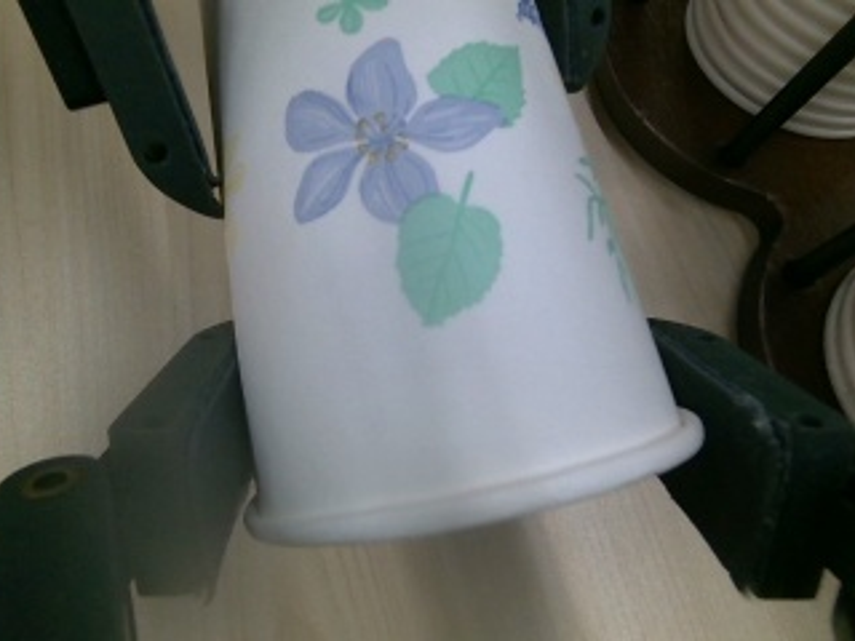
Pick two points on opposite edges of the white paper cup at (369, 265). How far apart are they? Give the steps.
Actual size ≈ 4.3 cm
Edges: (230, 275), (619, 249)
Size in the image = √((619 - 230)² + (275 - 249)²) = 390 px
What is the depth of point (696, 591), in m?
0.135
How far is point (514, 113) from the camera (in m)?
0.060
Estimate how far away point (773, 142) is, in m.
0.165
